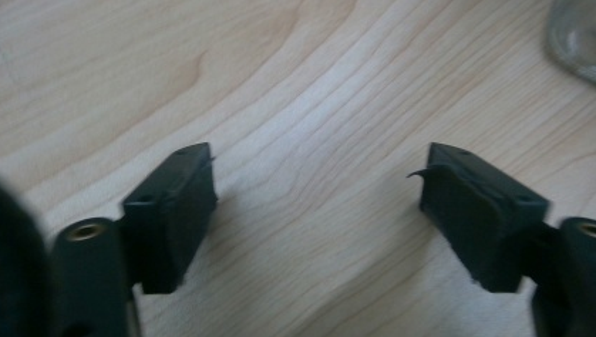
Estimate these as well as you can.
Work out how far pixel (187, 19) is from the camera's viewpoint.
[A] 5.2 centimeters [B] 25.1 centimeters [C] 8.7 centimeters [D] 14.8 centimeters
D
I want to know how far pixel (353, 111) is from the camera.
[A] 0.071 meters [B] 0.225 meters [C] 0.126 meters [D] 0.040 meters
C
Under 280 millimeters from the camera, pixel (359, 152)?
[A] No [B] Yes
B
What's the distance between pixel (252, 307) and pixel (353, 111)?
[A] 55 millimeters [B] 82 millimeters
B
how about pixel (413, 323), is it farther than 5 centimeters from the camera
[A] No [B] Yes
B
